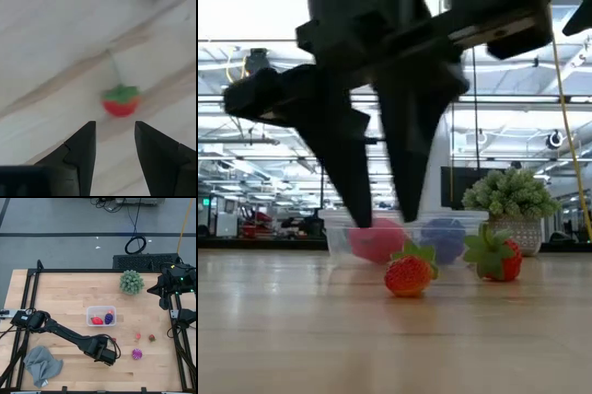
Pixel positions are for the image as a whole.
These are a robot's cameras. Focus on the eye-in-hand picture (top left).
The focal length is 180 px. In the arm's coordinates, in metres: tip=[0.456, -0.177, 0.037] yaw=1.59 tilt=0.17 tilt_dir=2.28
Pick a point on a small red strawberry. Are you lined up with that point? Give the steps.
Small red strawberry: pixel (119, 102)
Where the gripper would land: (108, 113)
Offset right in the image ≈ 0.009 m
Offset up in the image ≈ 0.011 m
Image right, in the arm's axes = (cos(yaw), sin(yaw)) = (cos(1.59), sin(1.59)) = (-0.019, 1.000)
Image up, in the arm's axes = (-sin(yaw), cos(yaw)) = (-1.000, -0.019)
Move = offset right × image right + offset up × image up = 0.009 × (-0.019, 1.000) + 0.011 × (-1.000, -0.019) = (-0.011, 0.009) m
Target = tip + move = (0.456, -0.177) + (-0.011, 0.009) = (0.445, -0.168) m
Distance to move = √((-0.011)² + 0.009²) = 0.014 m
Lined up (within 0.02 m)? 0.014 < 0.02, so yes
